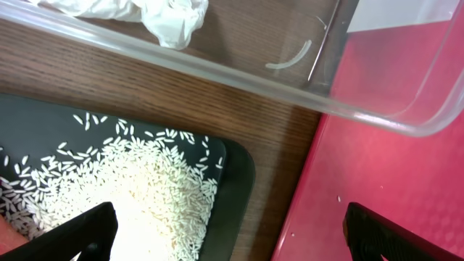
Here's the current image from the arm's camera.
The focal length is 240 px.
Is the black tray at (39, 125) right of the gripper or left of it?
Left, that's it.

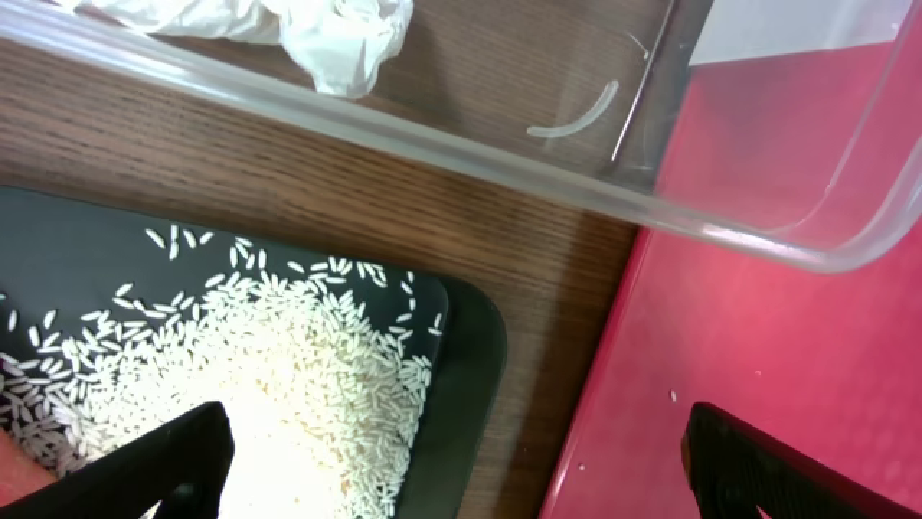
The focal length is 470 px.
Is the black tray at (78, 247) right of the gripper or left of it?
Left, that's it.

